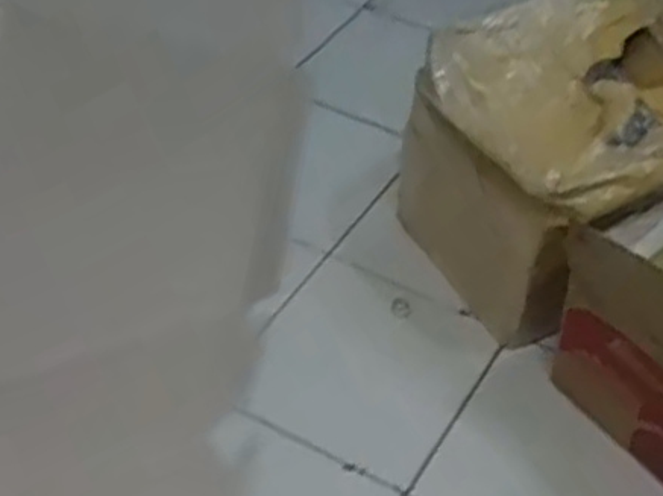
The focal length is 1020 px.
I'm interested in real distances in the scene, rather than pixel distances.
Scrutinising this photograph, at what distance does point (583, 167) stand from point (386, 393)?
0.360m

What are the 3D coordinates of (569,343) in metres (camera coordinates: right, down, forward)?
(0.287, 0.115, 1.223)

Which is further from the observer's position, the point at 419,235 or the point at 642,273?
the point at 419,235

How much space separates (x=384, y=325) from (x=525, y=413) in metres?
0.209

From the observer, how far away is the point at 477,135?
3.933ft

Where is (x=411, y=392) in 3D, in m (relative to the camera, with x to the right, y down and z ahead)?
(0.099, 0.178, 1.258)

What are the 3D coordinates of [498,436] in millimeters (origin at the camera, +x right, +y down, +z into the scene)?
(208, 234, 1267)

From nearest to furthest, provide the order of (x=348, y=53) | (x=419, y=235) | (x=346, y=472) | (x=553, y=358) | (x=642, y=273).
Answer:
(x=642, y=273) → (x=346, y=472) → (x=553, y=358) → (x=419, y=235) → (x=348, y=53)

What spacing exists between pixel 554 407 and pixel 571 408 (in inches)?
0.83

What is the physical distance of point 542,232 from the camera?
120.7 cm

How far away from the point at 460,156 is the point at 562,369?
297 millimetres

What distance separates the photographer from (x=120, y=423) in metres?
0.379

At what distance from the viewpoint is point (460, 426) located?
49.33 inches

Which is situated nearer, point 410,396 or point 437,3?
point 410,396

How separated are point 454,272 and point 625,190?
0.317 meters

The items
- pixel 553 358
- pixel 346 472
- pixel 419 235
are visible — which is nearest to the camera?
pixel 346 472

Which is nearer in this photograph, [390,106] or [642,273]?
[642,273]

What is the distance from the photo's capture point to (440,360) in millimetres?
1292

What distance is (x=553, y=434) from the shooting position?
1280 millimetres

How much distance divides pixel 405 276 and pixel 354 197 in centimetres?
14.9

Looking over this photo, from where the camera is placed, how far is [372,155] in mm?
1411

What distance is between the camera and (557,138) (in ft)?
3.999

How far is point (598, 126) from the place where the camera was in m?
1.232
